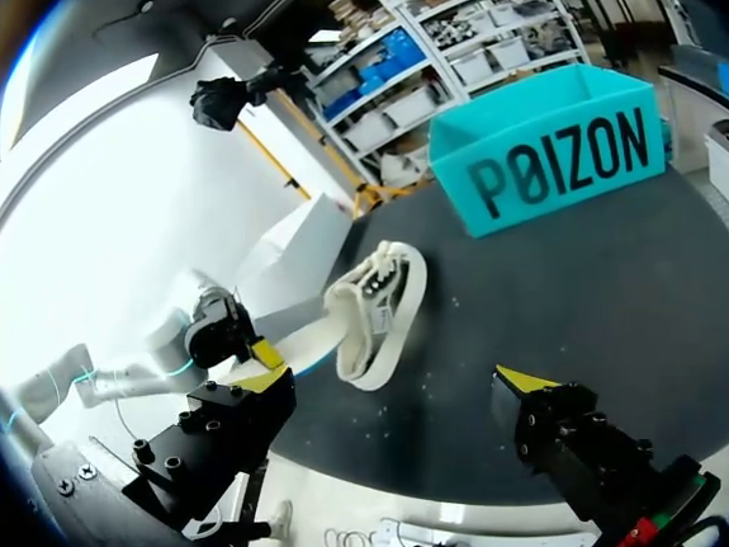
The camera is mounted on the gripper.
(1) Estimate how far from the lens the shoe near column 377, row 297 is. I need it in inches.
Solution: about 14.7in
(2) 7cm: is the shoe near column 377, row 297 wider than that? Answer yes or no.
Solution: yes
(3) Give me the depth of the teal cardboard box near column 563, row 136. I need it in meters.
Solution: about 0.275m
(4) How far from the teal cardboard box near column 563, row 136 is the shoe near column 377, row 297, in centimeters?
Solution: about 35.1cm
